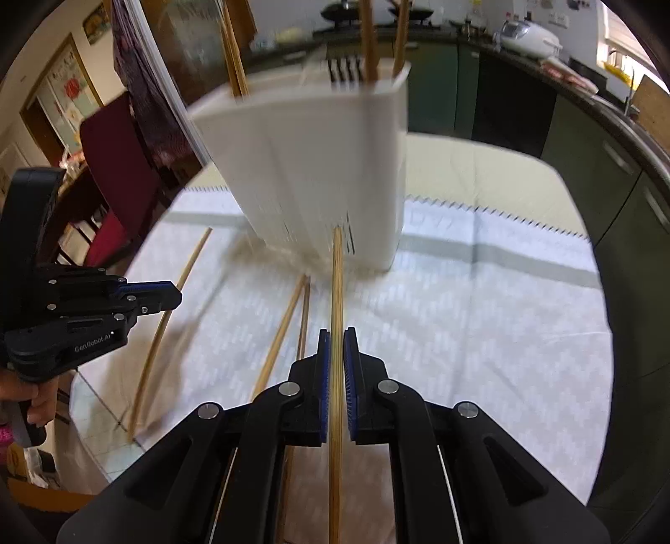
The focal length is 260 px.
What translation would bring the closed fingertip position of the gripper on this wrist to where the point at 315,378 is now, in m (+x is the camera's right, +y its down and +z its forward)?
(-0.008, 0.003, -0.036)

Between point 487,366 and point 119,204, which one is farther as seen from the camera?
point 119,204

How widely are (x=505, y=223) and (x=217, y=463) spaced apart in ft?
0.98

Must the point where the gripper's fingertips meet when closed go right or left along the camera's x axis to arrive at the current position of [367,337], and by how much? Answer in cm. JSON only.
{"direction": "right", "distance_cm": 2.5}

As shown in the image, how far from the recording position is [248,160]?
0.500 feet

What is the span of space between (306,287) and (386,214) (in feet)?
0.33

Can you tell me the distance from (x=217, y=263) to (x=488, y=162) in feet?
1.22

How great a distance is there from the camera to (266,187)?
0.17 meters

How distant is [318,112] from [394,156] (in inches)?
1.81

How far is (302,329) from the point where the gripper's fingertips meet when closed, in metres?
0.08

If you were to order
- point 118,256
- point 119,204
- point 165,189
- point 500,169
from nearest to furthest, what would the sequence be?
point 500,169 < point 119,204 < point 118,256 < point 165,189

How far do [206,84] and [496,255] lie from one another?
4.280 ft

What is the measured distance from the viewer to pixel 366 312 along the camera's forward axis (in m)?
0.20

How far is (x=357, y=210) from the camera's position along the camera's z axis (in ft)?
0.54

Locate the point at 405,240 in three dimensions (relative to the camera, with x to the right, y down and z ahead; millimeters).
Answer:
(68, -34, 236)

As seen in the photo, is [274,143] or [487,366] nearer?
[274,143]

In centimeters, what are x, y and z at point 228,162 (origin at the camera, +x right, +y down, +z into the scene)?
(-7.5, -8.2, 16.2)

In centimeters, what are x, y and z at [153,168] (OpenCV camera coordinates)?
(-94.4, -56.9, 102.7)

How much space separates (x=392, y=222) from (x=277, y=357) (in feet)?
0.45

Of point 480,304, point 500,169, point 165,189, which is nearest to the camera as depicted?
point 480,304

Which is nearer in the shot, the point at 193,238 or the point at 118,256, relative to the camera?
the point at 193,238

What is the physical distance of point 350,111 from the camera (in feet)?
0.33

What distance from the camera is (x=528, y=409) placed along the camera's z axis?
0.442 feet

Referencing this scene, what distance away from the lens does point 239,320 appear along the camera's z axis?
0.730ft

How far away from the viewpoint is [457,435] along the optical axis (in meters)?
0.06

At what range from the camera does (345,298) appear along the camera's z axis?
214mm

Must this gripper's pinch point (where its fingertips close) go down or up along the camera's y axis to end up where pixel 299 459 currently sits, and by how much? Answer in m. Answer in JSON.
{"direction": "down", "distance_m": 0.096}
